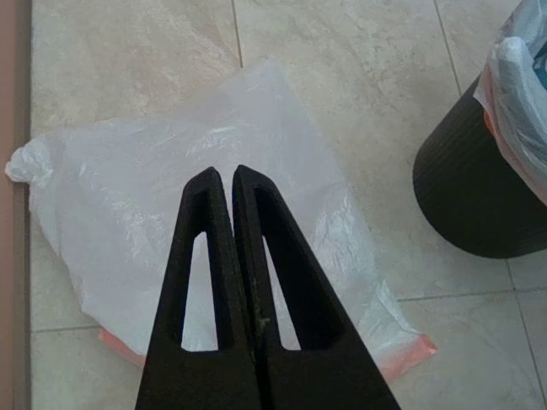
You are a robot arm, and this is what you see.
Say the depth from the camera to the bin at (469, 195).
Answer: about 64.9 centimetres
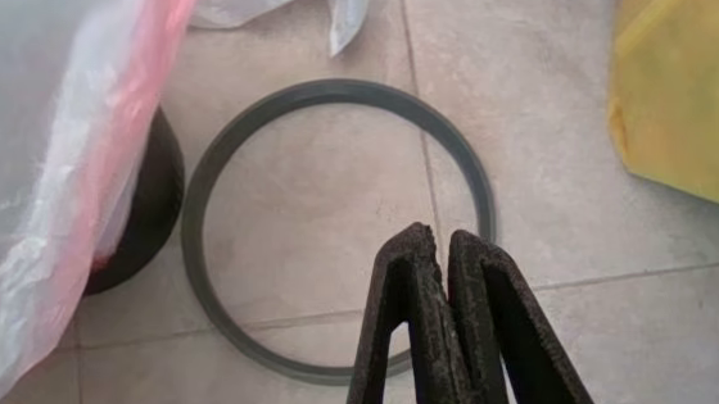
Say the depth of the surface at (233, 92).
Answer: about 72.9 centimetres
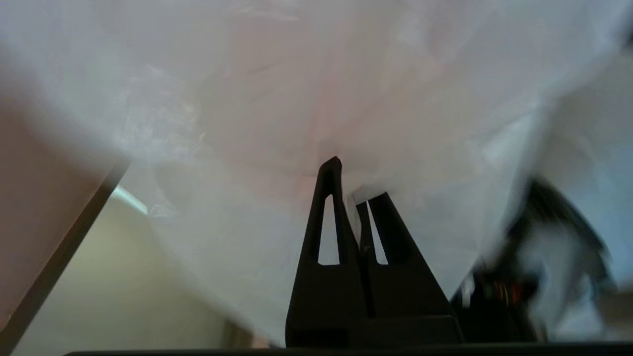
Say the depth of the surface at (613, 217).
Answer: about 71.1 centimetres
